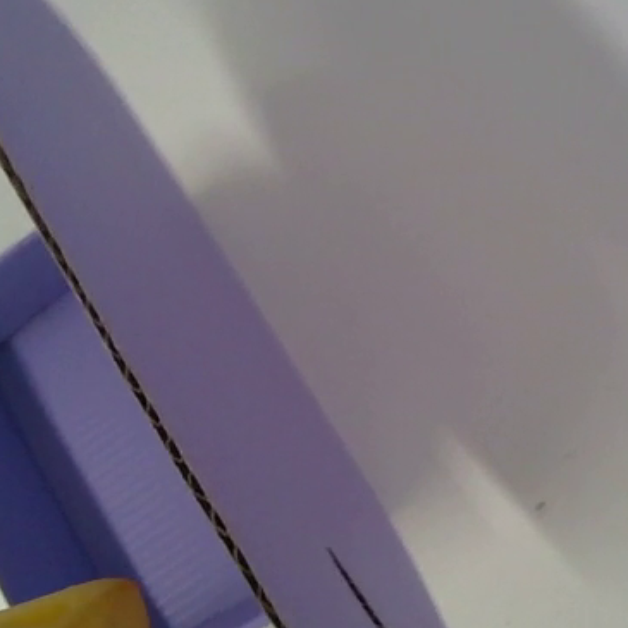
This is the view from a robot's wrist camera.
1. I need the approach-axis distance from the fingertips to the paper box seen at [76, 482]. Round it. Spell it out.
Fourteen centimetres.
2. Do we move right or left to line up with the paper box seen at [76, 482]?
Left.
